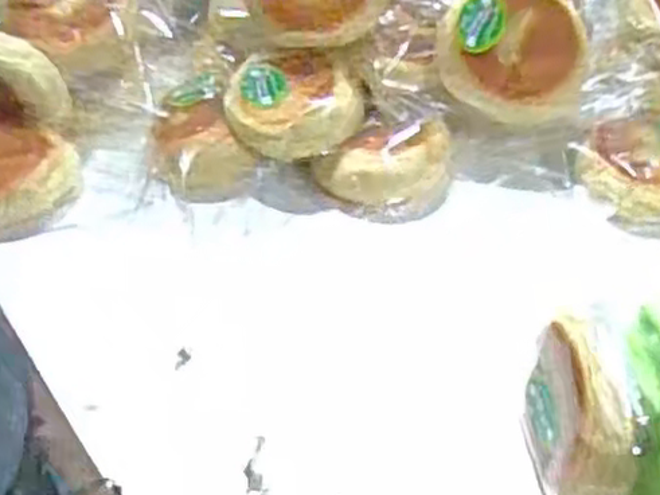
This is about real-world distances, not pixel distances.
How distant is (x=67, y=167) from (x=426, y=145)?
0.779 feet

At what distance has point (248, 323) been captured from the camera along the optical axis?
0.558 metres

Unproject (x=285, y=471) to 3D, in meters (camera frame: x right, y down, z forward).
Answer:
(-0.023, 0.118, 0.488)

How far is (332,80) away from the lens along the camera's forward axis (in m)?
0.603

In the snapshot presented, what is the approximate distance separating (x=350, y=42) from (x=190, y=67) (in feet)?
0.404

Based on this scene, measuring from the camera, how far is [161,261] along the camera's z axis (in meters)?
0.592

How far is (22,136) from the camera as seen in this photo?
60.3 cm

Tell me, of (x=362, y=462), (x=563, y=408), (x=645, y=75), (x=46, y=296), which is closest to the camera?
(x=563, y=408)

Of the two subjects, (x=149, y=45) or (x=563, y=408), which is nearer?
(x=563, y=408)

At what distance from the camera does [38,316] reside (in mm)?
551

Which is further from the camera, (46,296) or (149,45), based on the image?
(149,45)

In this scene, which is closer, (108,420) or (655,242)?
(108,420)

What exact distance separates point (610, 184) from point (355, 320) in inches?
7.62

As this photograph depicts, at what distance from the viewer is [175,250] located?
0.600 m

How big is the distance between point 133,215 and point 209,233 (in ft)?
0.176

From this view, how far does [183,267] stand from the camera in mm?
590

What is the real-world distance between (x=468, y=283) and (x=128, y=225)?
0.227 metres

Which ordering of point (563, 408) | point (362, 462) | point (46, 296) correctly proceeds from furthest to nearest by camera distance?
point (46, 296), point (362, 462), point (563, 408)

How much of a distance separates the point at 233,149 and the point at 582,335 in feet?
0.906

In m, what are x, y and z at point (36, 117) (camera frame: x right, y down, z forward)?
(-0.191, -0.085, 0.606)

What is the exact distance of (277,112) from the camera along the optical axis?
0.596 m

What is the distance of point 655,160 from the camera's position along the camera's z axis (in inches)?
23.67

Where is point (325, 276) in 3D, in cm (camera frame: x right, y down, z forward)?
(-0.3, 1.8, 58.1)
